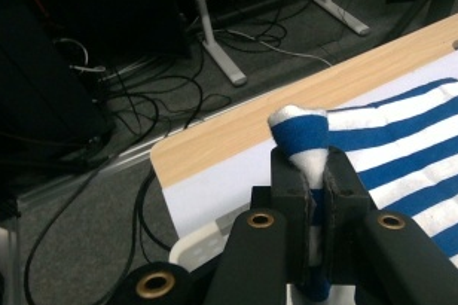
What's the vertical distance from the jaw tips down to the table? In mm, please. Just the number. 230
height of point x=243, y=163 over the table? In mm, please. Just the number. 0
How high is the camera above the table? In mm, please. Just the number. 322
